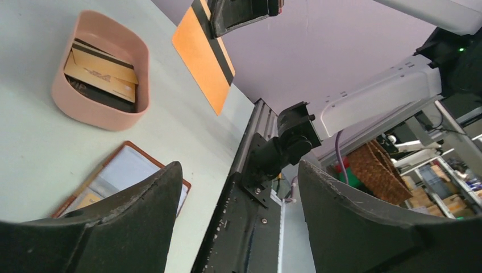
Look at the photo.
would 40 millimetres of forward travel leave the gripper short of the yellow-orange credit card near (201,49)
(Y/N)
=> Y.
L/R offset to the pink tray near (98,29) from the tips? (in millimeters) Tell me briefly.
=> 215 millimetres left, more or less.
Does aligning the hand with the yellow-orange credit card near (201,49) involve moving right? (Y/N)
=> N.
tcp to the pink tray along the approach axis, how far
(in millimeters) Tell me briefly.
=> Approx. 277 millimetres.
